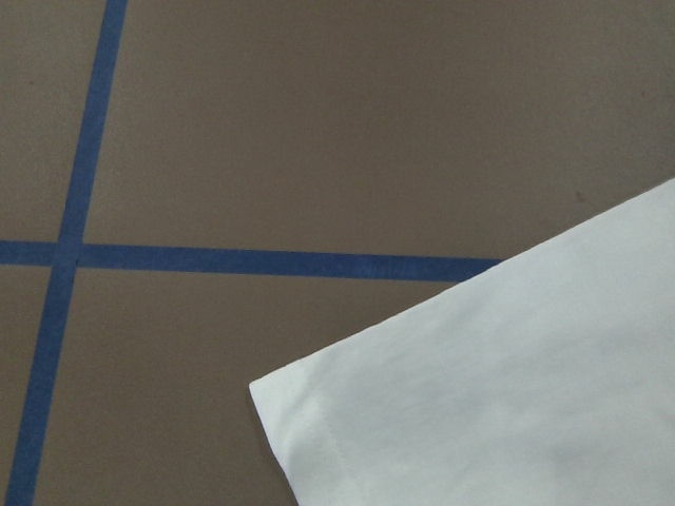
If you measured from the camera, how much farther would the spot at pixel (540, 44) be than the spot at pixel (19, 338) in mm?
29 mm
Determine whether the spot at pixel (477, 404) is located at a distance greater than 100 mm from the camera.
yes
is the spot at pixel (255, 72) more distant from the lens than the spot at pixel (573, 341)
yes
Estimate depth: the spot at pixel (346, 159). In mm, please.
205 mm
